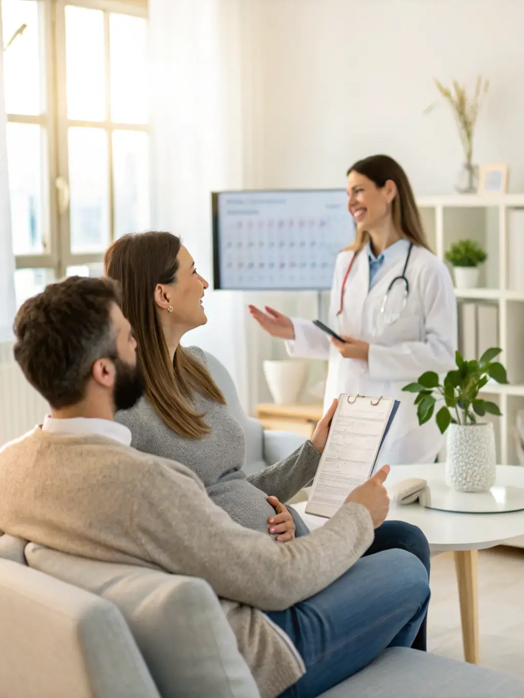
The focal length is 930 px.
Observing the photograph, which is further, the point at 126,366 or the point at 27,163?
the point at 27,163

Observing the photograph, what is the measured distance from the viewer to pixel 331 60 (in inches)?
175

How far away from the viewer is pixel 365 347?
9.87 feet

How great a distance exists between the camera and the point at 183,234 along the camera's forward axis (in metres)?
4.36

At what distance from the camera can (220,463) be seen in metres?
1.87

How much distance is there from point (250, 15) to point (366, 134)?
864 mm

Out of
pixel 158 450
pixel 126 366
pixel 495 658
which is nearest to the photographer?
pixel 126 366

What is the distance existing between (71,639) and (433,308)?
80.8 inches

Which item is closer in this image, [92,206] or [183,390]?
[183,390]

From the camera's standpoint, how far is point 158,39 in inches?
166

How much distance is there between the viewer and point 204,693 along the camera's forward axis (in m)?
1.29

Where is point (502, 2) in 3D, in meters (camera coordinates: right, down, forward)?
(0.99, -1.42, 3.82)

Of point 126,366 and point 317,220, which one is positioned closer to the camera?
point 126,366

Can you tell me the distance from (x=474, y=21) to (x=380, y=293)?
1530mm

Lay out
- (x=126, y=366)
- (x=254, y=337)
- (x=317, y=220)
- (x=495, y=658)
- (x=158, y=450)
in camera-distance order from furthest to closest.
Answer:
(x=254, y=337) → (x=317, y=220) → (x=495, y=658) → (x=158, y=450) → (x=126, y=366)

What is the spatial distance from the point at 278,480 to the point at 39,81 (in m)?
2.60

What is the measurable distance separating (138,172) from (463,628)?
275cm

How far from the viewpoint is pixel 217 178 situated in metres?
4.43

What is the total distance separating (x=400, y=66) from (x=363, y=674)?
10.5ft

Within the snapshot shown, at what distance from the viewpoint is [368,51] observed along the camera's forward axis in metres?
4.30

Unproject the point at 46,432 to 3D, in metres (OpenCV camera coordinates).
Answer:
(-0.33, 0.13, 1.44)

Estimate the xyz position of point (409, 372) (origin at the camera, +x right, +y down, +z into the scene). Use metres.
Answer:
(0.47, 0.08, 2.99)

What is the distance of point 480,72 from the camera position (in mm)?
3914
